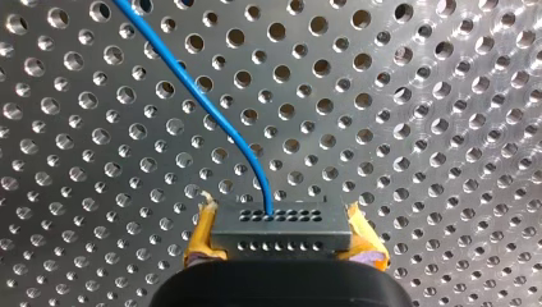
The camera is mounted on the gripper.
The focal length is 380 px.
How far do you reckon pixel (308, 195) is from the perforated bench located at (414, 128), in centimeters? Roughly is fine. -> 7
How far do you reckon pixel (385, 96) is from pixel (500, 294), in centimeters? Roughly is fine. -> 17
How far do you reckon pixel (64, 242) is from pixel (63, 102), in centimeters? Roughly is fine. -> 9
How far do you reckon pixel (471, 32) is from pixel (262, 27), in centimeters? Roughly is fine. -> 10
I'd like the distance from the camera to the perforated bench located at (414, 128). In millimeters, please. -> 209
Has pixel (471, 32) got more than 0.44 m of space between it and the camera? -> No
